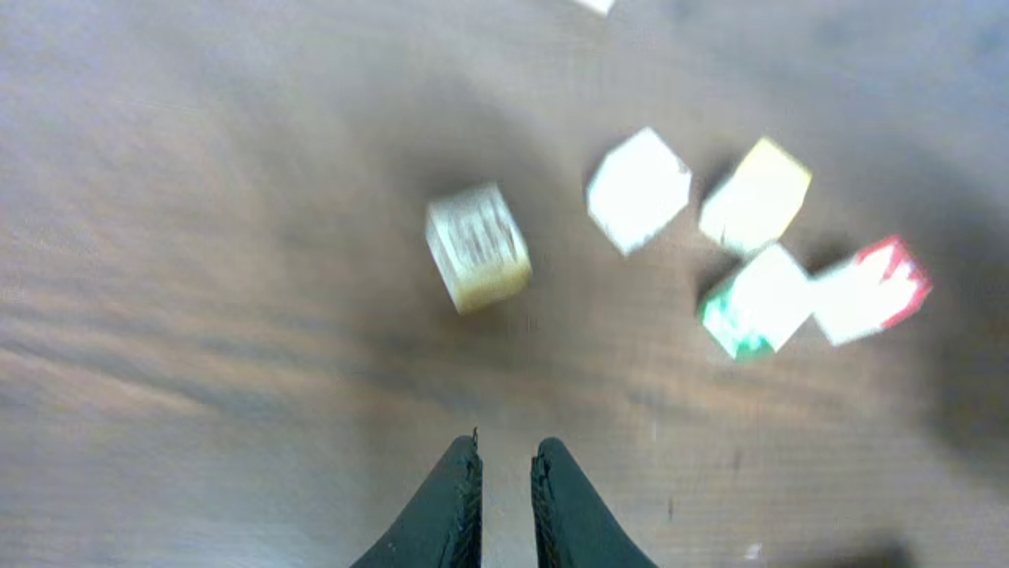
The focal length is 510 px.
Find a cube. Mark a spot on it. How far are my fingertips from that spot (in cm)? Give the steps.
Where the fingertips would meet: pixel (504, 466), depth ~ 9.5 cm
Cube: pixel (639, 186), depth ~ 22.4 cm
Ahead = object depth - fingertip depth = 22.4 - 9.5 = 12.9 cm
Right of the fingertips ~ 5.8 cm
Down from the fingertips ~ -7.6 cm
Distance = sqrt(ahead**2 + right**2 + down**2) = sqrt(12.9**2 + 5.8**2 + (-7.6)**2) = 16.1 cm
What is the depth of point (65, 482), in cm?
17.2
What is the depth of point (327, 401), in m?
0.20
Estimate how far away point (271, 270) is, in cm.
21.1
